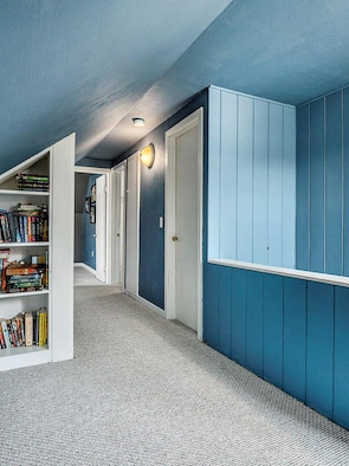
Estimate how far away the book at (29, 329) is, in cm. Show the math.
Edges: (28, 312), (29, 346)
Real size ≈ 25.6 cm
Size in the image = √((29 − 28)² + (346 − 312)²) = 34 px
Focal length ≈ 320 px
Distance from the camera = focal length × real size / size in the image = 320 × 25.6 / 34 = 240.9 cm
